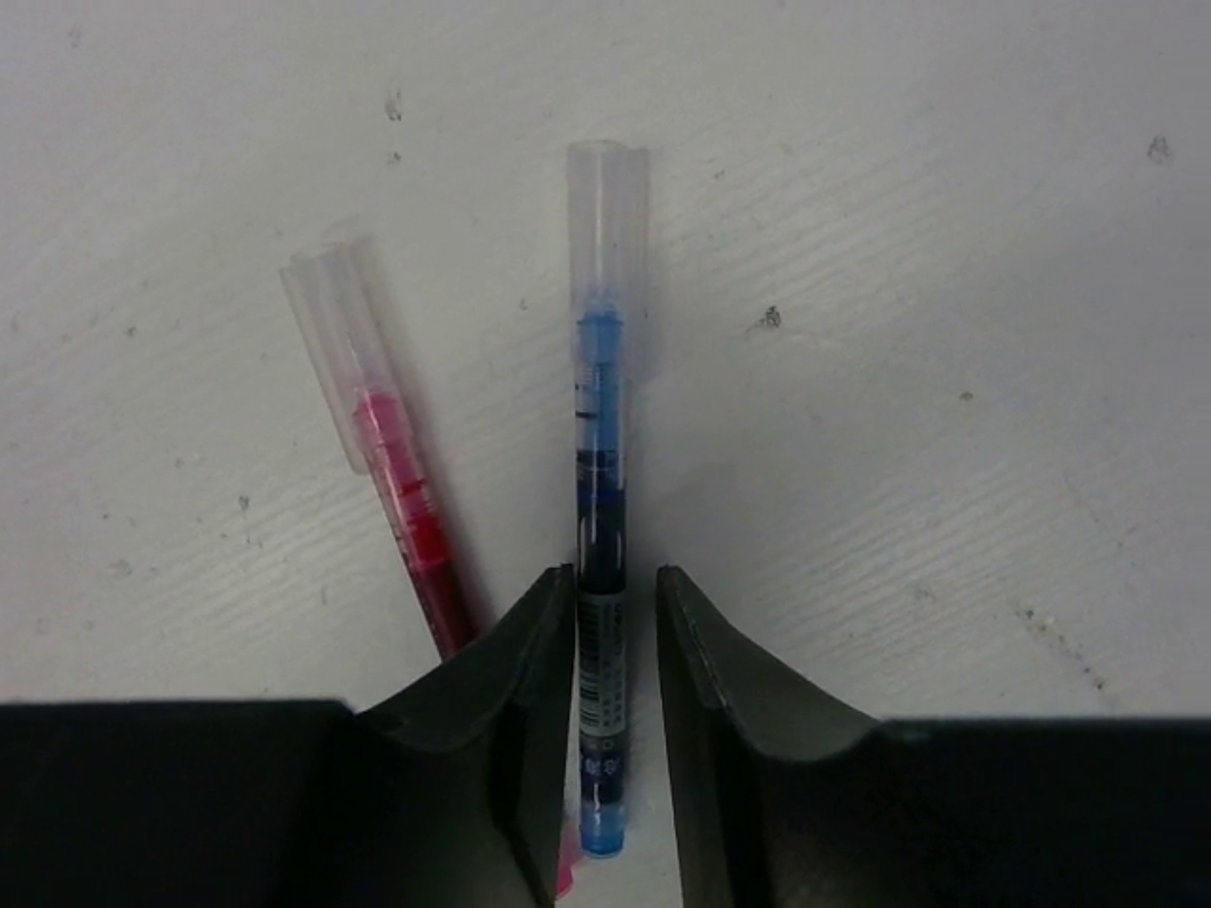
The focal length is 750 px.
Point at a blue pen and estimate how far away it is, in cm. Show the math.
Location: (608, 174)
Endpoints: (607, 142), (607, 855)
Apparent span = 855 - 142 = 713 px
True span ≈ 14.5 cm
Depth = focal length × true span / apparent span = 750 × 14.5 / 713 = 15.3 cm
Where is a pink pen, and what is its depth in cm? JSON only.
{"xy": [326, 292], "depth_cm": 14.7}
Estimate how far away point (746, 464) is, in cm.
14.9
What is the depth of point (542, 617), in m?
0.11
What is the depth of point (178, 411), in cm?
15.5
